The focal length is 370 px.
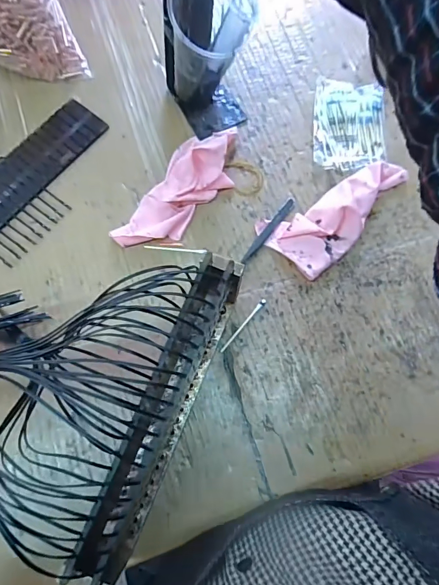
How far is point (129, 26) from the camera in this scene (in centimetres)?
56.1

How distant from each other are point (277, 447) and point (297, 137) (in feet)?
1.255

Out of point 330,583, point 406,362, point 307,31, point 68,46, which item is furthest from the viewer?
point 307,31

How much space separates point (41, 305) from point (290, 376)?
29.0cm

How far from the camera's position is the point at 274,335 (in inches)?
16.14

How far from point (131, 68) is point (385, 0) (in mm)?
402

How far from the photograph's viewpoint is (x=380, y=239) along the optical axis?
1.484ft

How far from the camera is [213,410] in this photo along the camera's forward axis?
0.382 meters

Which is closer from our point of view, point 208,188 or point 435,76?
point 435,76

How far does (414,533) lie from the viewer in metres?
0.178

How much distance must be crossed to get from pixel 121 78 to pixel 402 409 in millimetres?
543

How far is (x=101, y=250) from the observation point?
442 mm

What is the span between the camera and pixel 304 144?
1.623 ft

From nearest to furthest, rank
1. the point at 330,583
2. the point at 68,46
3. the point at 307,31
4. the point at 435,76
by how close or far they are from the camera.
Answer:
1. the point at 330,583
2. the point at 435,76
3. the point at 68,46
4. the point at 307,31

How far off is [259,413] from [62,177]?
368 millimetres

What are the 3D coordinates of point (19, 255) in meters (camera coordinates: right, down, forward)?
(-0.233, -0.040, 0.435)

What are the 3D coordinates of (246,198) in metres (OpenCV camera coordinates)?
(0.033, -0.112, 0.468)

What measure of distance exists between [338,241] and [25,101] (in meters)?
0.437

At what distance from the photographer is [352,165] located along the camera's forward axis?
0.481 m

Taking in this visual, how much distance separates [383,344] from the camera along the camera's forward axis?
1.349 ft

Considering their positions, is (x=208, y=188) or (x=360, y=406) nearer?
(x=360, y=406)

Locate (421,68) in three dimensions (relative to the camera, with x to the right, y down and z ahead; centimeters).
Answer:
(10.7, -11.7, 21.1)

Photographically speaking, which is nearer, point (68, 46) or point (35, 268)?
point (35, 268)
